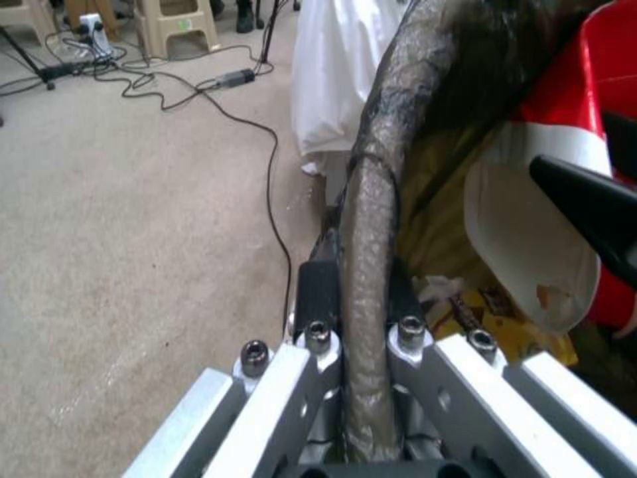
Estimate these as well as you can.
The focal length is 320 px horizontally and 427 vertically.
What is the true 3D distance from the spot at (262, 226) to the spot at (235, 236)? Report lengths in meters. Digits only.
0.069

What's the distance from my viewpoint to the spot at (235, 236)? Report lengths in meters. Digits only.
0.760

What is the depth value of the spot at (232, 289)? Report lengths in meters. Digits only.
0.660

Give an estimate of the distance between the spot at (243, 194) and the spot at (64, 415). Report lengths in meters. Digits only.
0.518

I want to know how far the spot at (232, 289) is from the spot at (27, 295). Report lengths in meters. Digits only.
0.396

